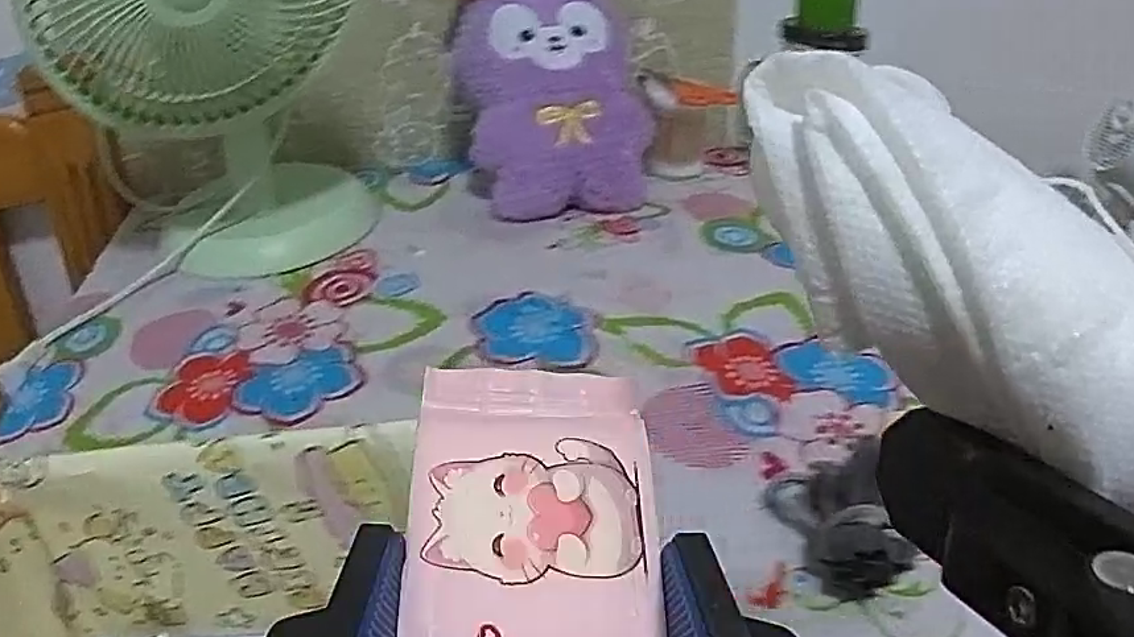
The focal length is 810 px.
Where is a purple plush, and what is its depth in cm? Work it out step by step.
Position in the image: (564, 129)
Opposite edges: (473, 102), (630, 72)
Apparent span = √((630 - 473)² + (102 - 72)²) = 160 px
Physical span ≈ 12.1 cm
Depth = focal length × physical span / apparent span = 810 × 12.1 / 160 = 61.3 cm
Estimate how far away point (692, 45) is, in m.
0.686
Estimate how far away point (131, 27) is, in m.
0.395
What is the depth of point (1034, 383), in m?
0.076
